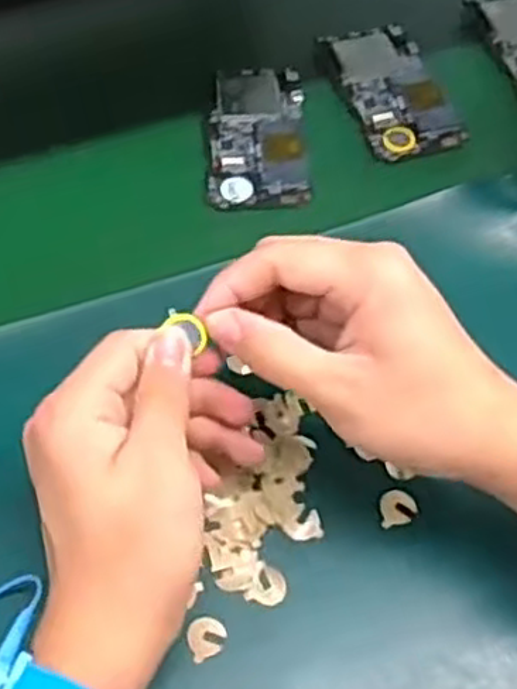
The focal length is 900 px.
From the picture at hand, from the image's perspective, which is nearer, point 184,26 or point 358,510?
point 358,510

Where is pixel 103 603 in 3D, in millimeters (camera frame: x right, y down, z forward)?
(-58, 97, 341)

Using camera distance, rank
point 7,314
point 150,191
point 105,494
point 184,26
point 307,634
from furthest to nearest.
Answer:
point 184,26 > point 150,191 > point 7,314 > point 307,634 > point 105,494

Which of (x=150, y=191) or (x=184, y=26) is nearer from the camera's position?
(x=150, y=191)

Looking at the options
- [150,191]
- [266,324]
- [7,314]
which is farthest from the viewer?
[150,191]

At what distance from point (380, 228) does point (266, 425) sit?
0.149 metres

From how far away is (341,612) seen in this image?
0.425m

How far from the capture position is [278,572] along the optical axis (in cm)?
43.0

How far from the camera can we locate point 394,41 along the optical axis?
649mm

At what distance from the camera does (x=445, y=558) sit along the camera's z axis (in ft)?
1.436

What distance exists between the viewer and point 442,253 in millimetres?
537

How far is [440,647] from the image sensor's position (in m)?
0.417

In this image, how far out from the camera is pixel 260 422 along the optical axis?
469 millimetres

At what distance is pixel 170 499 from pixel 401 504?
147mm

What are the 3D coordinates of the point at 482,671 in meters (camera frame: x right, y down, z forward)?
(0.099, 0.145, 0.411)

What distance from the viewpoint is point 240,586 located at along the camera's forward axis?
1.396 ft

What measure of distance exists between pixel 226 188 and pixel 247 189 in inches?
0.53

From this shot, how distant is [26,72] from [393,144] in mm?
471

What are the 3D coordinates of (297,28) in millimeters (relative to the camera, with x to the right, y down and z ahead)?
(39, -320, 909)

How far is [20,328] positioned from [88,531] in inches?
7.51

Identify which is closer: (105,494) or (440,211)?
(105,494)

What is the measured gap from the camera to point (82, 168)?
0.578 metres

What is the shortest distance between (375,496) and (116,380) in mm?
154
